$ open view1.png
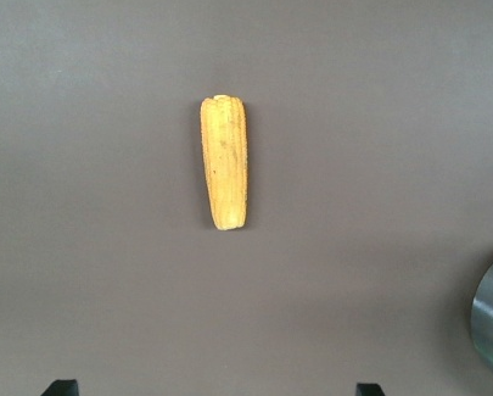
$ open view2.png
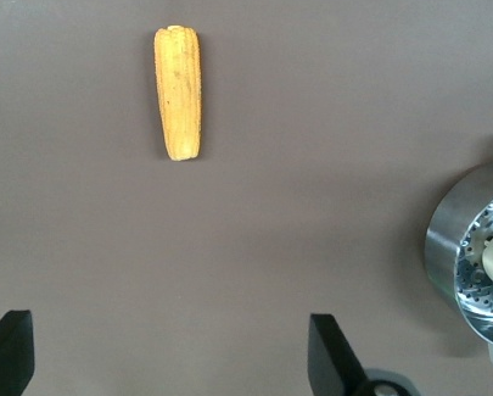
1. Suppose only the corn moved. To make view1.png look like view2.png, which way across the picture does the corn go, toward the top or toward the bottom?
toward the top
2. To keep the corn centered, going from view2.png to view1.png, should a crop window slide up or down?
down
